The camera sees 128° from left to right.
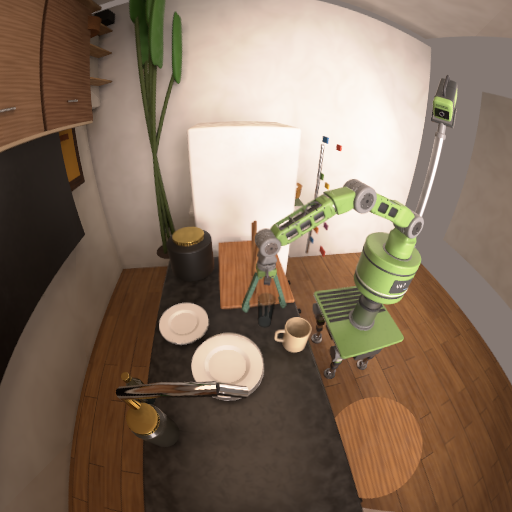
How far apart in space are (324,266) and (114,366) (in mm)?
2514

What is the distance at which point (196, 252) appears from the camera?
3.518 feet

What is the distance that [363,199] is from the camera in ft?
2.37

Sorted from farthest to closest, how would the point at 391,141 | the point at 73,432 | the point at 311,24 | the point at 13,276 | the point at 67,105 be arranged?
the point at 391,141 > the point at 311,24 > the point at 73,432 > the point at 67,105 > the point at 13,276

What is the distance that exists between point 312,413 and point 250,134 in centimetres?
127.9

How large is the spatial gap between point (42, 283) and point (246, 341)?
1.34 meters

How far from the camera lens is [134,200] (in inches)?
83.44

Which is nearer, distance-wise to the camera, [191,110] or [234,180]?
[234,180]

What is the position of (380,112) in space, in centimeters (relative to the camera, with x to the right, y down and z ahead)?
(135.0, -155.6, 188.8)

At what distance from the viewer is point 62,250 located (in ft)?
4.11

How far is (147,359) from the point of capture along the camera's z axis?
5.413 feet

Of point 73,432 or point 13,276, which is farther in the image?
point 73,432

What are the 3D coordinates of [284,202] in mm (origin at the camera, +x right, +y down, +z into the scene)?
(173, -325, 1358)

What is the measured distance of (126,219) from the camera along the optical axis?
2223 millimetres

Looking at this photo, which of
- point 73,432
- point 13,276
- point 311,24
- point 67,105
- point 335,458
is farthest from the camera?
point 311,24

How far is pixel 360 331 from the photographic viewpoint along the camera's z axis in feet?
4.44

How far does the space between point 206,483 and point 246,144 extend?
1449 mm

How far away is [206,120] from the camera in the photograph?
179.5 cm

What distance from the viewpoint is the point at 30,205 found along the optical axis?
2.926 feet

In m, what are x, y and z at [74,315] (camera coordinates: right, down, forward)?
(-1.522, 0.499, 1.455)

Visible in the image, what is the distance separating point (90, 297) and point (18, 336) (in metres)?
1.08

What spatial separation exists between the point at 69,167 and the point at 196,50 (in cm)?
145.5

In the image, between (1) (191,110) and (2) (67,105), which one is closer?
(2) (67,105)
